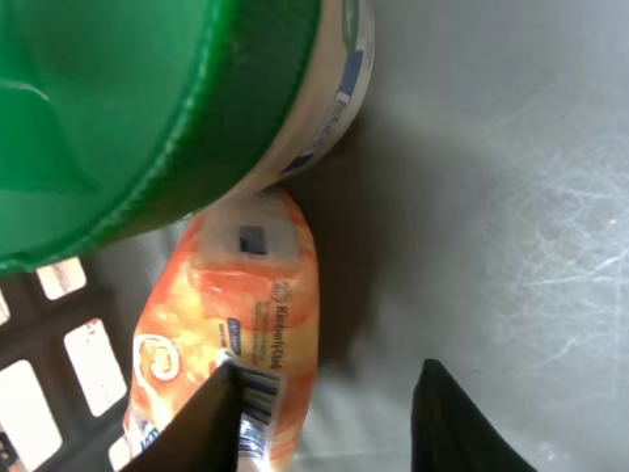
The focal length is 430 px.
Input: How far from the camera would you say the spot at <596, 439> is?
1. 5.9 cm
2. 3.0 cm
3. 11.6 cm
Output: 3.
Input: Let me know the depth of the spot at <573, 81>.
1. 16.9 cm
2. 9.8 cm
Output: 2.
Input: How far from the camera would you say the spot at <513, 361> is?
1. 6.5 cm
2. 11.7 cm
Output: 2.
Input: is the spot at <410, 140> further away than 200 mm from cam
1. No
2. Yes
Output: 1.
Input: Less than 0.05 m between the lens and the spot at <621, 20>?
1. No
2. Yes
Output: 1.
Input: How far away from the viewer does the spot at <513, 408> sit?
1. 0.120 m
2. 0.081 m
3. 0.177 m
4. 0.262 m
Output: 1.
